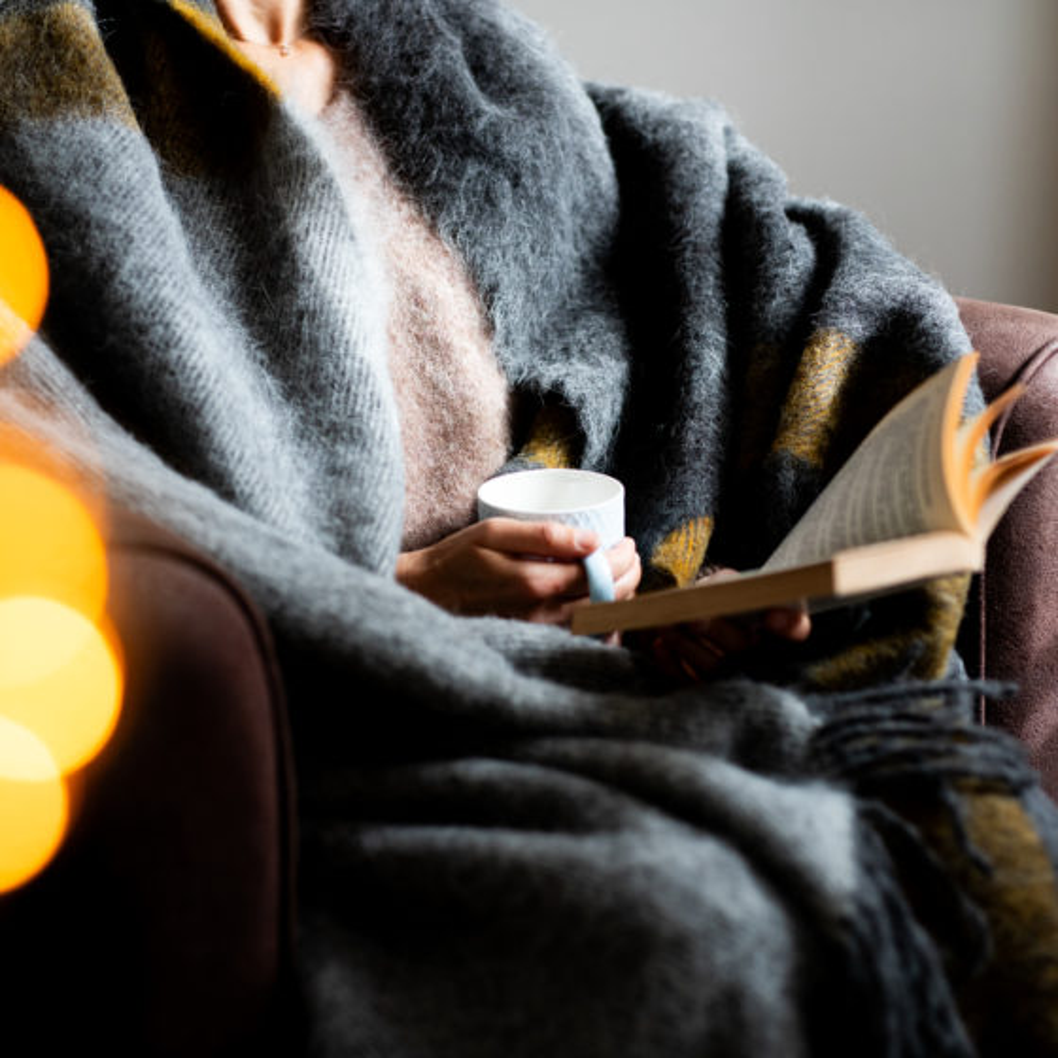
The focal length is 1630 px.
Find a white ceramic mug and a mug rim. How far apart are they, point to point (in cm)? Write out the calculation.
White ceramic mug: at (565, 509), depth ≈ 92.3 cm
Mug rim: at (556, 473), depth ≈ 96.8 cm
Difference across the image ≈ 2.2 cm
Depth difference = 96.8 − 92.3 = 4.5 cm
Distance = √(difference across the image² + depth difference²) = √(2.2² + 4.5²) = 5.0 cm
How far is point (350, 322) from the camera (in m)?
0.92
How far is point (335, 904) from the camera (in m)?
0.76
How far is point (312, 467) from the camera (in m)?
0.91
